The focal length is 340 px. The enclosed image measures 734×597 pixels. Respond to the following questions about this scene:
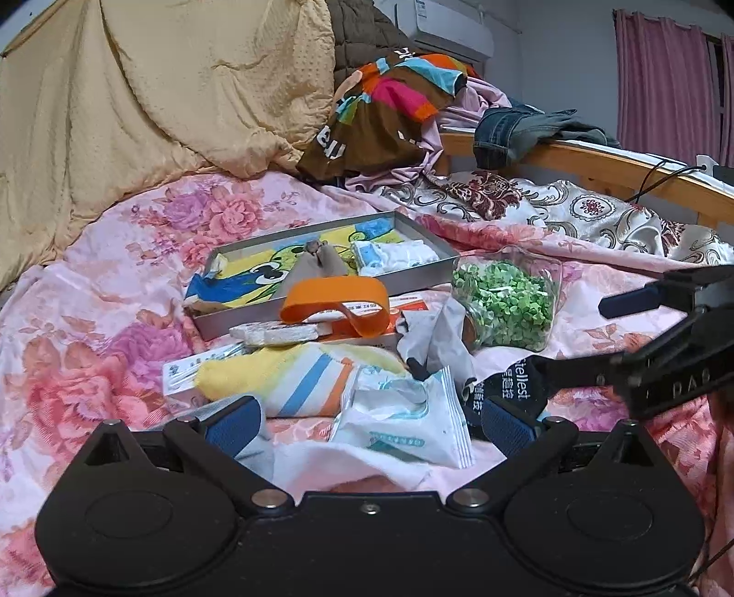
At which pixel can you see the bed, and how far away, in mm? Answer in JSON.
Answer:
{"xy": [92, 294], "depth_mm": 407}

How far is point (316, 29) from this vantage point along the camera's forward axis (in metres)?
0.727

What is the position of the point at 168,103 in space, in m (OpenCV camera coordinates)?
(-0.589, -0.620, 0.723)

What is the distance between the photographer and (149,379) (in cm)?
29.5

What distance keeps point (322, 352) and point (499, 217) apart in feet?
1.402

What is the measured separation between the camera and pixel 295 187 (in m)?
0.785

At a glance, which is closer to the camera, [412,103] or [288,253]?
[288,253]

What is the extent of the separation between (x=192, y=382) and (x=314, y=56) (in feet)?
3.072

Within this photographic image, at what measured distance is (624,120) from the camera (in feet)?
5.993

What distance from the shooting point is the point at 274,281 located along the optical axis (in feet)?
1.648

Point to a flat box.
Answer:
[410,305]

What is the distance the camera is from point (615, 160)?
1.542 ft

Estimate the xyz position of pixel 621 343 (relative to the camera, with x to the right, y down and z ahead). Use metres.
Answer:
(0.259, 0.027, 0.287)

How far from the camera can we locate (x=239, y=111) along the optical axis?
0.867 m

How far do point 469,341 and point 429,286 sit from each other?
5.19 inches

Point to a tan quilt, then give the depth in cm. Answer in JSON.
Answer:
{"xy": [161, 92], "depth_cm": 70.9}

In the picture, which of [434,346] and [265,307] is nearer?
[434,346]

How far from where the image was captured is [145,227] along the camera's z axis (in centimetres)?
59.6

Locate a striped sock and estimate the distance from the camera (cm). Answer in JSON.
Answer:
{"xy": [294, 381], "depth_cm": 24.6}

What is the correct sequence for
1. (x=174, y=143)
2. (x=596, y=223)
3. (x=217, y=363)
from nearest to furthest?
(x=217, y=363) < (x=596, y=223) < (x=174, y=143)

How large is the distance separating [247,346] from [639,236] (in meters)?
0.570

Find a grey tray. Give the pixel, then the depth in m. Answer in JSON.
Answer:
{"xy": [264, 312], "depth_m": 0.385}

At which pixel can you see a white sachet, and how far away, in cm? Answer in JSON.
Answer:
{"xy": [408, 423], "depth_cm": 20.0}
